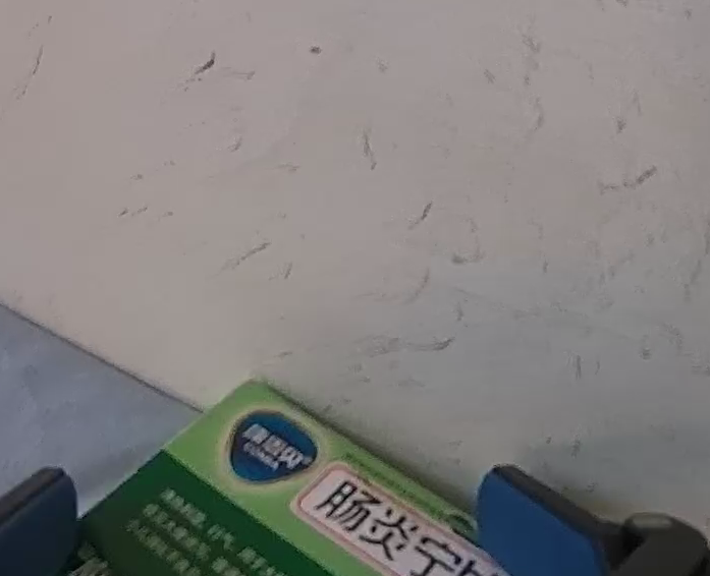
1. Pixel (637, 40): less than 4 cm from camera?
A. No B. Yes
A.
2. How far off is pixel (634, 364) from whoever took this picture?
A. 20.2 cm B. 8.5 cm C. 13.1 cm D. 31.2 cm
C.
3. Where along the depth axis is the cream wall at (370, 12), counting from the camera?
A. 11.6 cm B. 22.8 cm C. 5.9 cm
A.
